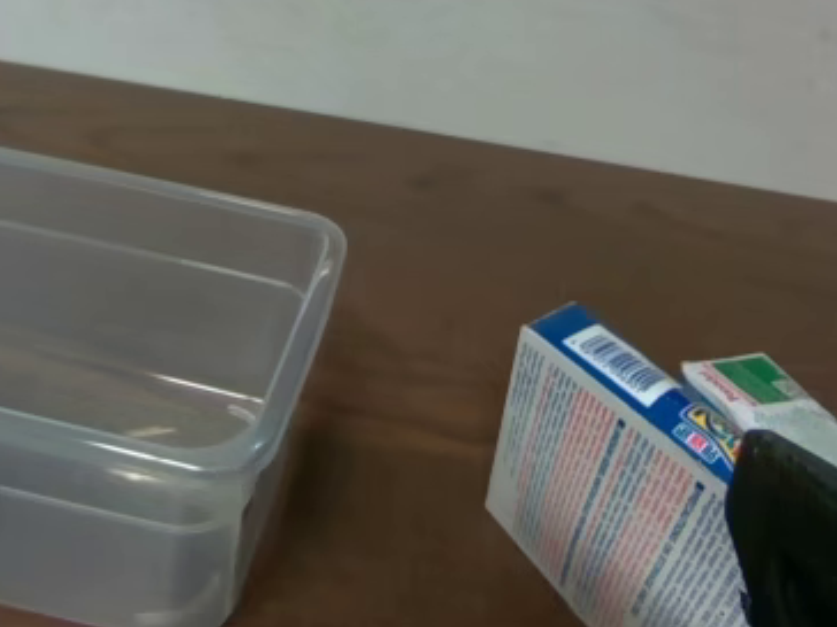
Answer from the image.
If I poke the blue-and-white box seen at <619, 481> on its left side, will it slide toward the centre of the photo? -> no
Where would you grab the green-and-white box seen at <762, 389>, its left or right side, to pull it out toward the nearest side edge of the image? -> right
